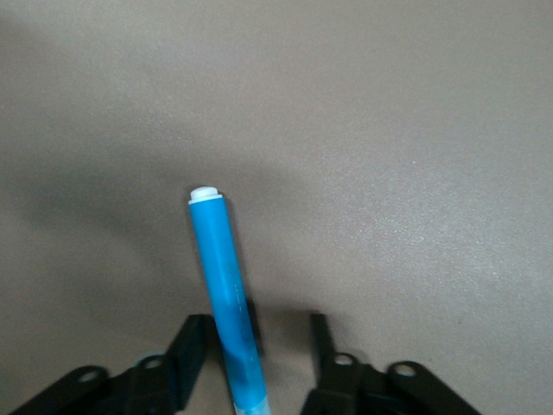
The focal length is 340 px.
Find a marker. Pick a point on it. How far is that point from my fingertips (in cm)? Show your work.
Where the fingertips would meet: at (256, 330), depth ≈ 16.4 cm
Marker: at (223, 277), depth ≈ 13.9 cm
Forward = object depth - fingertip depth = 13.9 - 16.4 = -2.5 cm
Right of the fingertips ≈ -1.2 cm
Down from the fingertips ≈ -3.1 cm
Total distance = √(forward² + right² + down²) = √((-2.5)² + (-1.2)² + (-3.1)²) = 4.2 cm
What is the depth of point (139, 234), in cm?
15.2
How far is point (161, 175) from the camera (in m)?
0.15
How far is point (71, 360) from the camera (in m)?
0.15
